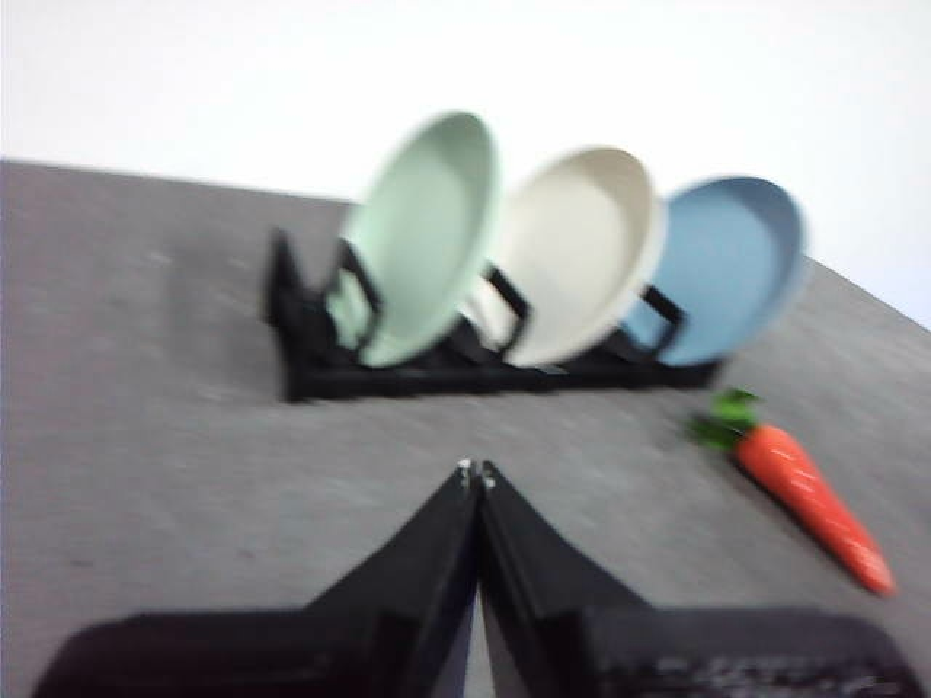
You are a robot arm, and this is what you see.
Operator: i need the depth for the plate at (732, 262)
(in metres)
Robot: 0.621 metres
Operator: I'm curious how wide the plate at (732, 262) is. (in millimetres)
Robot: 135 millimetres
